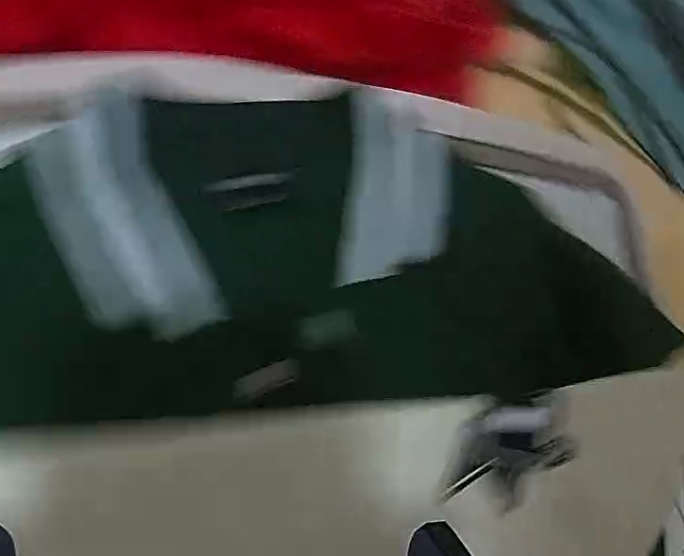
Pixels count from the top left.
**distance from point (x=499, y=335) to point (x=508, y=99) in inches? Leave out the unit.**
8.6

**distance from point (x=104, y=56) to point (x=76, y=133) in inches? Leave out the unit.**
3.2

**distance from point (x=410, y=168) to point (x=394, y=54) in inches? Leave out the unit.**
4.8

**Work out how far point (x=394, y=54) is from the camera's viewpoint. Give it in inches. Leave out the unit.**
14.7

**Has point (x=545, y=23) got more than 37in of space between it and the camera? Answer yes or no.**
No.

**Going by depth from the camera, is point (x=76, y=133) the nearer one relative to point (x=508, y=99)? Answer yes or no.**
Yes.

